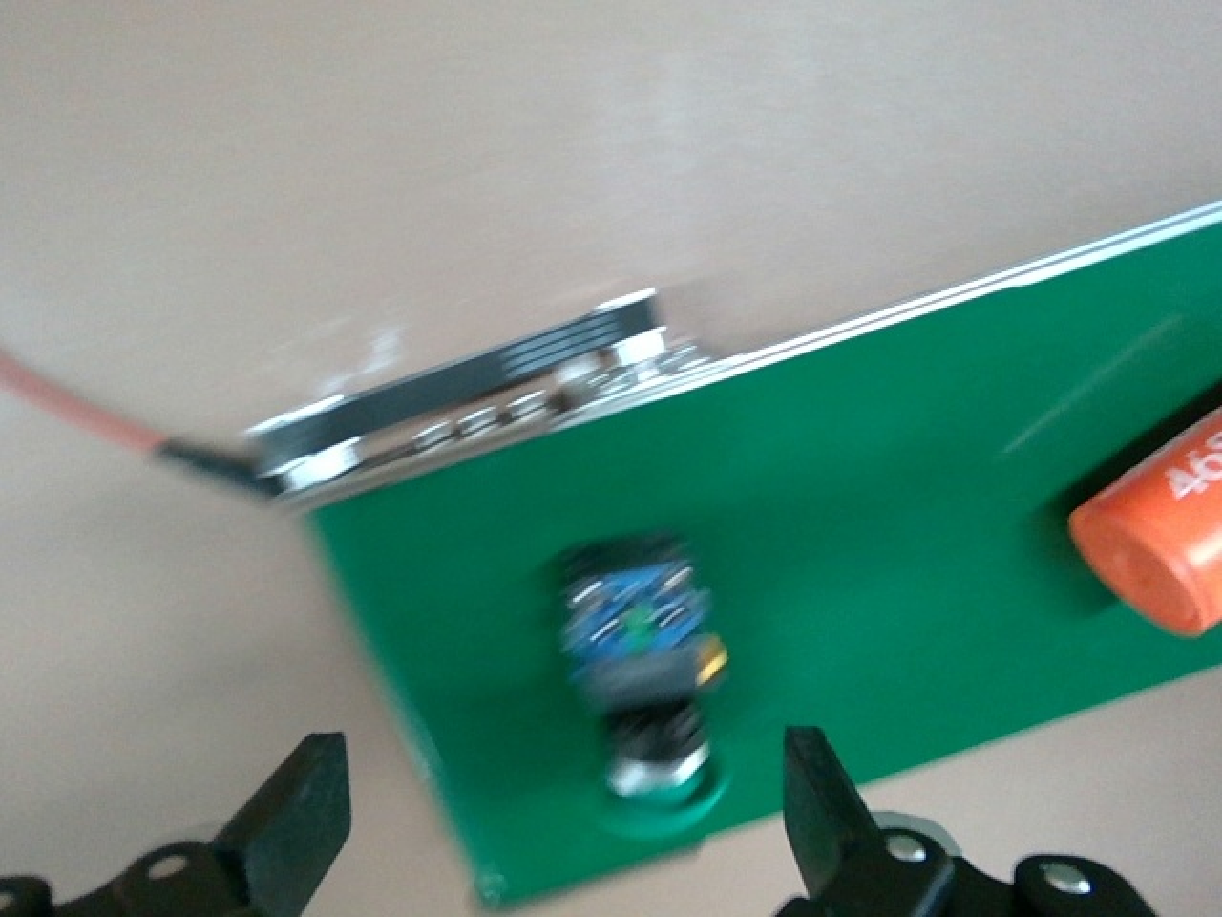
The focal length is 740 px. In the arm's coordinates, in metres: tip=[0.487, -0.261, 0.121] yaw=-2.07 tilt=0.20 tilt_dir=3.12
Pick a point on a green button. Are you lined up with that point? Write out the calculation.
Green button: at (640, 669)
Spot straight below the gripper: (564, 629)
Gap right in the picture ≈ 0.022 m
Gap up in the picture ≈ -0.012 m
Picture right, in the arm's axes = (cos(yaw), sin(yaw)) = (cos(-2.07), sin(-2.07)) = (-0.479, -0.878)
Picture up, in the arm's axes = (-sin(yaw), cos(yaw)) = (0.878, -0.479)
Move = gap right · picture right + gap up · picture up = 0.022 · (-0.479, -0.878) + (-0.012) · (0.878, -0.479) = (-0.021, -0.014) m
New position = tip + move = (0.487, -0.261) + (-0.021, -0.014) = (0.466, -0.275) m
Distance to move = √((-0.021)² + (-0.014)²) = 0.025 m
Lined up (within 0.02 m)? 0.025 ≥ 0.02, so no
